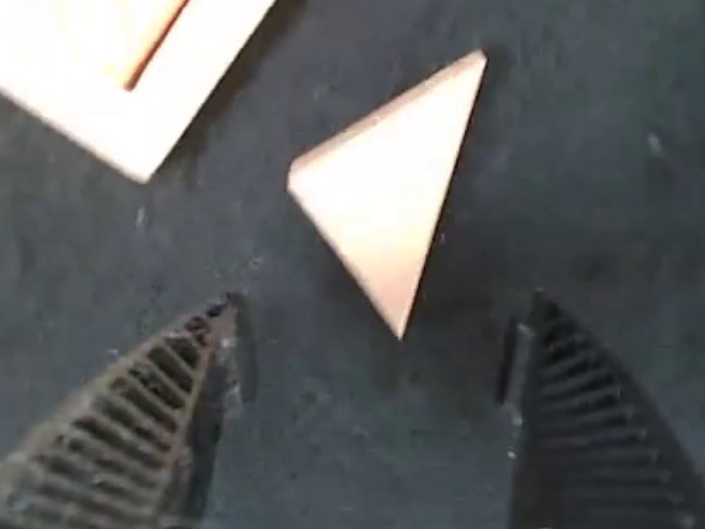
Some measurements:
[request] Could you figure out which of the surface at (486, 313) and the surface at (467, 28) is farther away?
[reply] the surface at (486, 313)
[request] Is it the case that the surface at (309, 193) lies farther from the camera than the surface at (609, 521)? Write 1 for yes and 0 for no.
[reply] 1
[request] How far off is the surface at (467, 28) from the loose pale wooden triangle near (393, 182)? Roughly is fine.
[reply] roughly 29 mm
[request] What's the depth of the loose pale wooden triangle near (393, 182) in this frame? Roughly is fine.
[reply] Roughly 136 mm.
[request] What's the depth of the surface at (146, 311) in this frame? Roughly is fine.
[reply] About 152 mm.
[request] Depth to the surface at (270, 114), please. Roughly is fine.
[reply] It's about 134 mm away.
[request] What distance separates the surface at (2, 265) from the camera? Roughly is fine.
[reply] The surface at (2, 265) sits about 146 mm away.
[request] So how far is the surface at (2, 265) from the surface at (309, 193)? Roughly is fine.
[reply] Somewhere around 61 mm.
